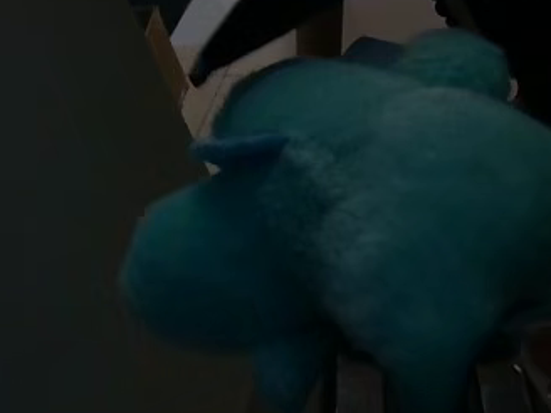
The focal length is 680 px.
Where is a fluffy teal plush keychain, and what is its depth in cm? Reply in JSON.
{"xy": [387, 210], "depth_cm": 9.0}
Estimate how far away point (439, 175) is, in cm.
9.2
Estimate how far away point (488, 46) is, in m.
0.120
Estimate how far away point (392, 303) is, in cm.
8.5
